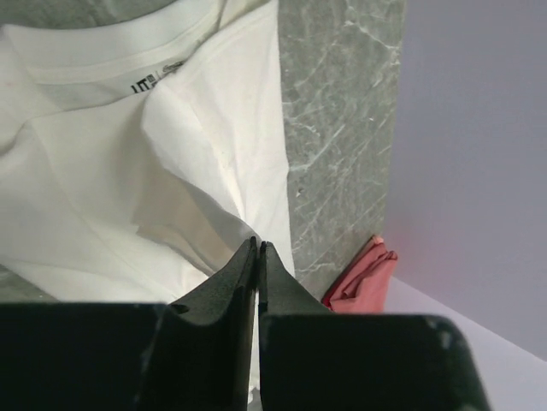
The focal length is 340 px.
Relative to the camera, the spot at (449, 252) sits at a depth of 0.790 m.
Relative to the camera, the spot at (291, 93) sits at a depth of 0.374 m.
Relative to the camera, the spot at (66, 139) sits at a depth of 0.219 m.
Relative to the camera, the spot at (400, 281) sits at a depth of 1.022 m.
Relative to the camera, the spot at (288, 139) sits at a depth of 0.409 m.
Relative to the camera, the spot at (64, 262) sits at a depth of 0.253 m.
